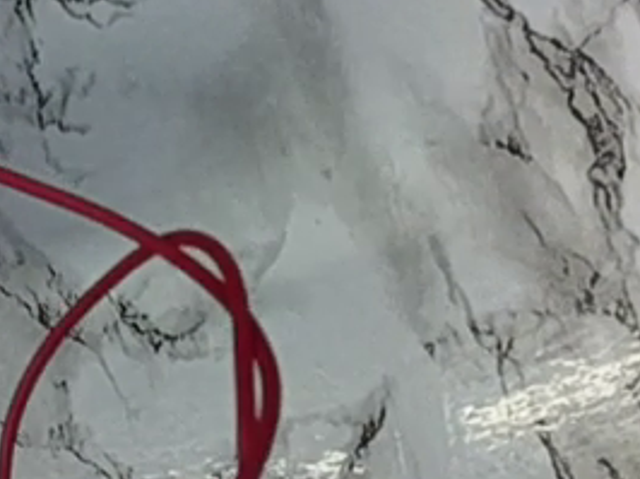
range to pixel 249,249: 6.7 inches
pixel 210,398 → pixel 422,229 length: 2.1 inches
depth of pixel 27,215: 7.0 inches
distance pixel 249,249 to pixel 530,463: 2.8 inches
